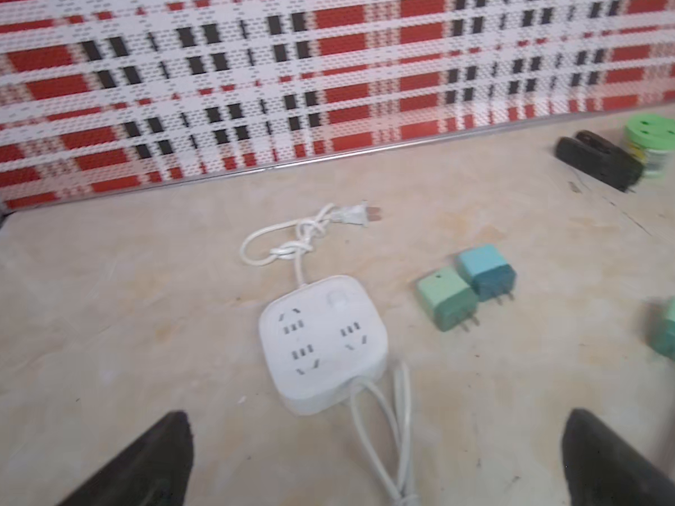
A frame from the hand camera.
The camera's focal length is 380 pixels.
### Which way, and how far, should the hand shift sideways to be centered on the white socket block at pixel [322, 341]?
4.2 centimeters left

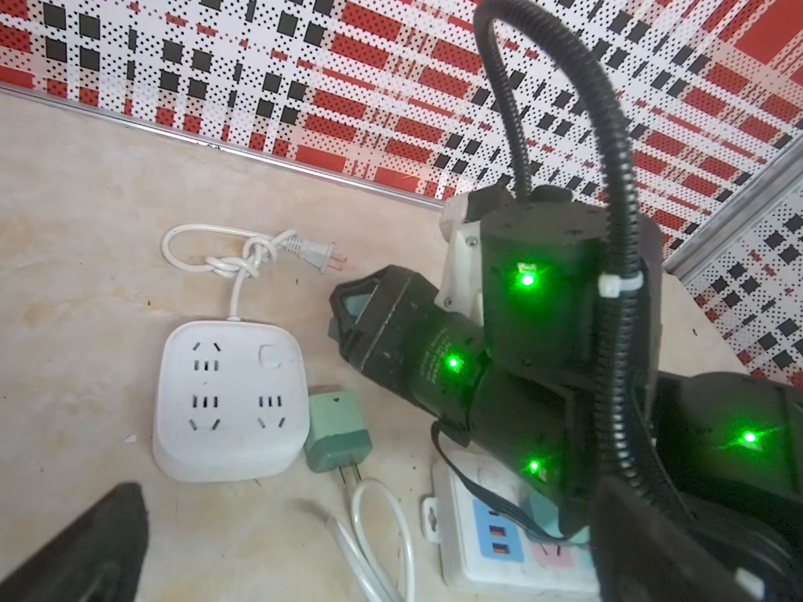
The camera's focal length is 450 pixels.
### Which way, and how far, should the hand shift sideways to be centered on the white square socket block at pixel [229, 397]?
8.9 centimeters left

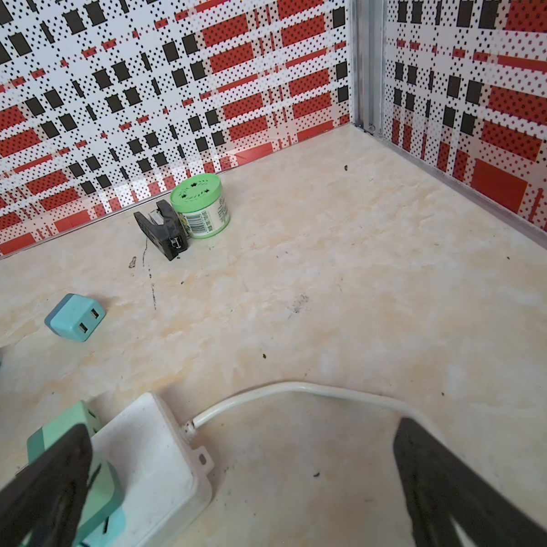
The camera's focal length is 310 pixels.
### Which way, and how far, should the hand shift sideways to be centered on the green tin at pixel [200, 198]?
4.1 centimeters left

